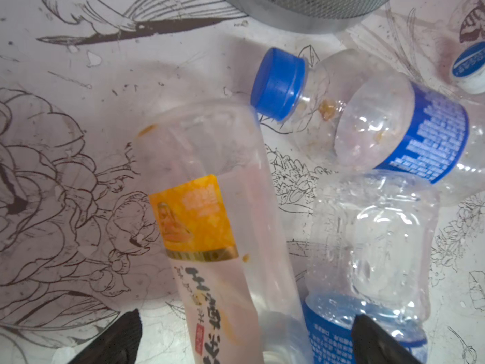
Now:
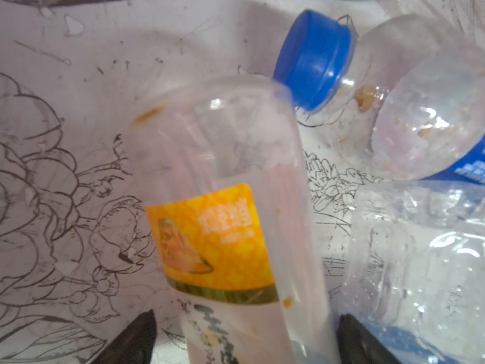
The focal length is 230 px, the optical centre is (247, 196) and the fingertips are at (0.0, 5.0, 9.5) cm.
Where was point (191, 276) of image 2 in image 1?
[181, 245]
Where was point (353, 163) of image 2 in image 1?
[319, 162]
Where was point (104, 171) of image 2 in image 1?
[118, 171]
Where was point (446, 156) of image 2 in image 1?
[381, 152]
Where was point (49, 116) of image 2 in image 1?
[74, 129]
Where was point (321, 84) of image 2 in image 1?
[285, 101]
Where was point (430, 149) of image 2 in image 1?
[368, 147]
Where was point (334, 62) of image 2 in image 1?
[293, 85]
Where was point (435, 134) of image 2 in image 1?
[370, 136]
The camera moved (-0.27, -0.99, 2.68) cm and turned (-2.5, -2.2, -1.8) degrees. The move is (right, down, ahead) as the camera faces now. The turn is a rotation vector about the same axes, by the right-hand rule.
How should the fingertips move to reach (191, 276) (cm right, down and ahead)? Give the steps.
In image 1: (181, 245)
Lens distortion: small
With the camera's turn undone = (181, 245) rotated by (2.5, 2.2, 1.8) degrees = (190, 232)
Disparity in y = 232 - 276 = -44 px
Pixels from centre = 232 - 196 = 36 px
Depth = (focal length * move down - pixels from centre * move ahead) / disparity = (230 * (-0.99) - 36 * 2.68) / (-44) = (-227.7 - 96.48) / (-44) = -324.18 / (-44) = 7.4 cm
Right of the camera ~ -1.8 cm
Down from the camera ~ 2.4 cm
Offset = (right, down, depth) - fingertips = (-1.8, 2.4, 7.4) - (0.0, 5.0, 9.5) = (-1.8, -2.6, -2.1) cm
Would closing now pinch that exact spot? no
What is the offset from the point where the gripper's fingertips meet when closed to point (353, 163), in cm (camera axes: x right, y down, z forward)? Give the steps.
In image 1: (319, 162)
Lens distortion: small
With the camera's turn undone = (319, 162) rotated by (2.5, 2.2, 1.8) degrees = (331, 154)
Disparity in x = 331 - 353 = -22 px
Pixels from centre = 331 - 247 = 84 px
Depth = (focal length * move right - pixels from centre * move ahead) / disparity = (230 * (-0.27) - 84 * 2.68) / (-22) = (-62.1 - 225.12) / (-22) = -287.22 / (-22) = 13.1 cm
Right of the camera = (x - centre x) * depth / focal length = (353 - 247) * 13.1 / 230 = 6.0 cm
Down from the camera = (y - centre y) * depth / focal length = (163 - 196) * 13.1 / 230 = -1.9 cm
Offset = (right, down, depth) - fingertips = (6.0, -1.9, 13.1) - (0.0, 5.0, 9.5) = (6.0, -6.9, 3.6) cm
Would closing now pinch that exact spot? no
